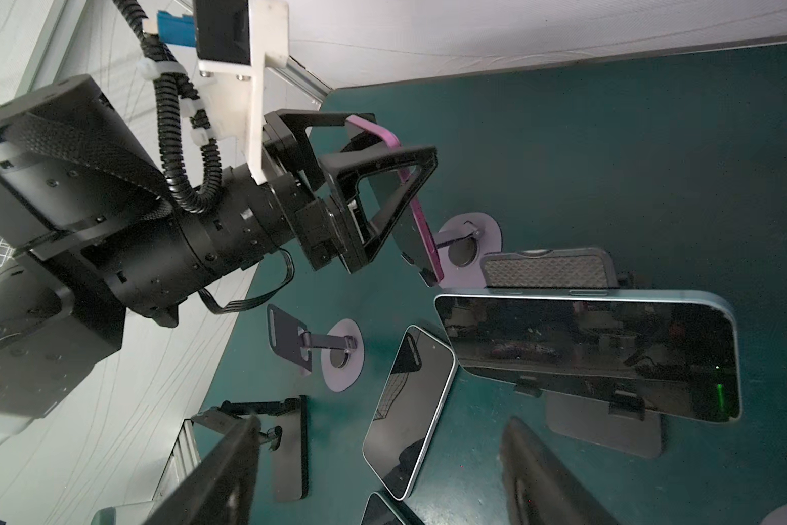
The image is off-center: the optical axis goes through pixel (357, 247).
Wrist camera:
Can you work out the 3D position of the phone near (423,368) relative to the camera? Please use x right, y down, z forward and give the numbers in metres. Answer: (0.047, 0.122, 0.350)
